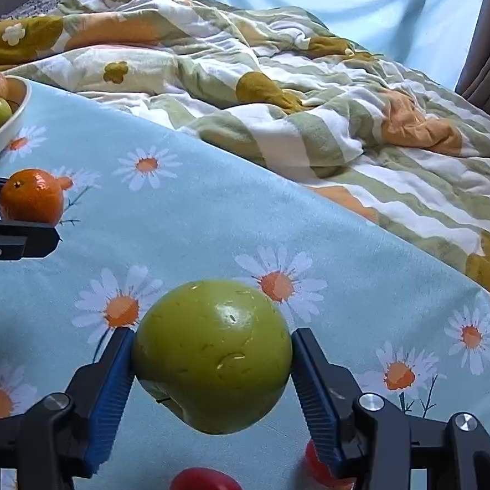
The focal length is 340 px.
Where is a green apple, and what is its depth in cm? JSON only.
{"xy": [213, 357], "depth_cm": 9.4}
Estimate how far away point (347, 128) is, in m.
0.561
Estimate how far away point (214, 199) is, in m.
0.252
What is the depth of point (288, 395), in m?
0.171
